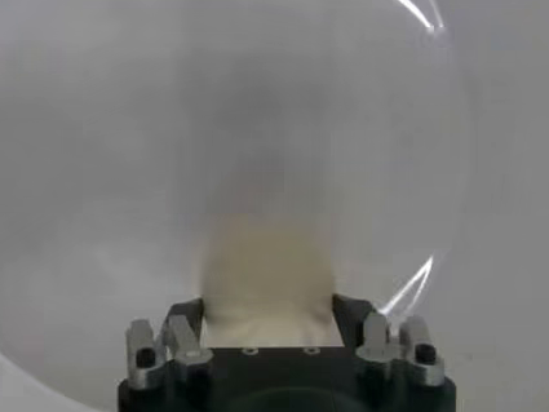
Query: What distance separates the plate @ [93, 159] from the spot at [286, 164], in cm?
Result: 11.1 cm
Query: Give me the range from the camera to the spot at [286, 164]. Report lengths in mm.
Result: 261 mm
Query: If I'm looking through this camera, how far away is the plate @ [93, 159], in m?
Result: 0.225 m
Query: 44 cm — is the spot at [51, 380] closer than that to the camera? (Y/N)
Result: Y
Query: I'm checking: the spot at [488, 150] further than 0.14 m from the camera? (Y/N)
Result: Y
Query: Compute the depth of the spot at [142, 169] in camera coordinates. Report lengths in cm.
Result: 23.4 cm
